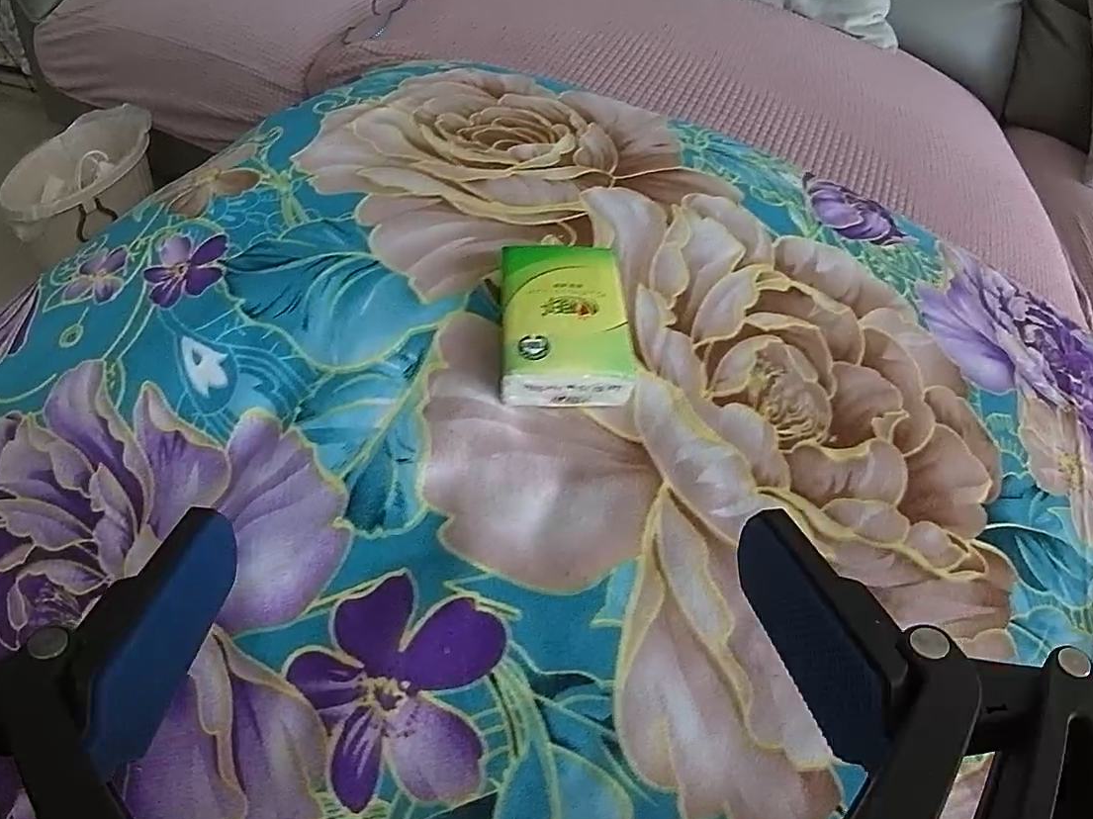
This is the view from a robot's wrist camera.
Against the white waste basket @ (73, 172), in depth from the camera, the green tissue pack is closer.
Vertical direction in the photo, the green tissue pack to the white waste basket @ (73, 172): up.
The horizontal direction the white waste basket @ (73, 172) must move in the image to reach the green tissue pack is right.
